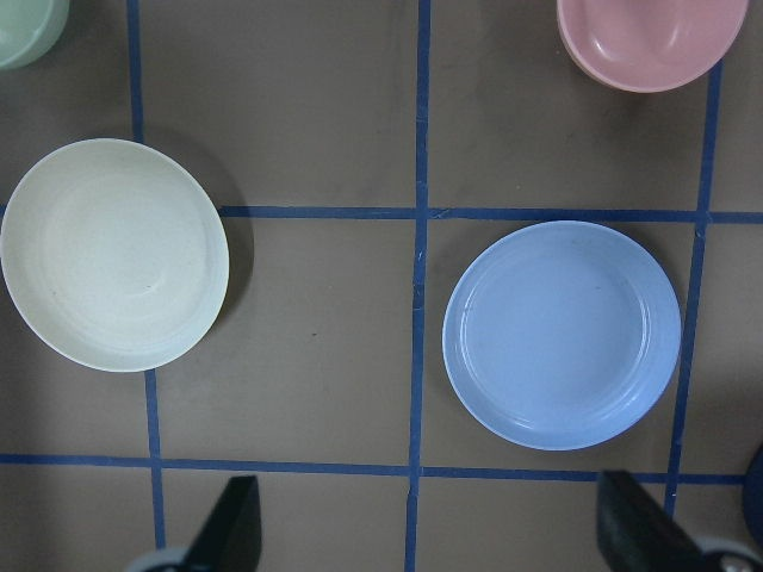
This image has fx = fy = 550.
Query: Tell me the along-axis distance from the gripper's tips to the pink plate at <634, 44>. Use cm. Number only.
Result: 30.8
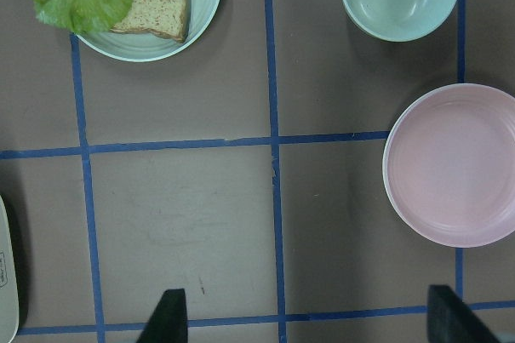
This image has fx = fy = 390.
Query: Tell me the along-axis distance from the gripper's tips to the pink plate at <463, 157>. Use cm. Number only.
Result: 35.2
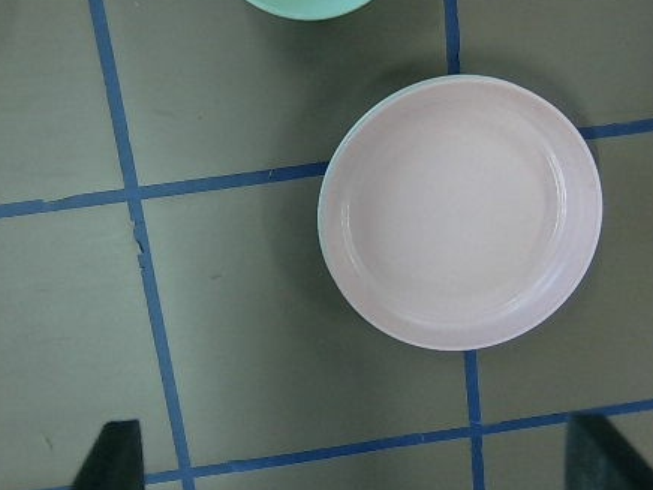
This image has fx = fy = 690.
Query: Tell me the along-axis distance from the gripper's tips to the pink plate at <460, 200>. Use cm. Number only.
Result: 35.7
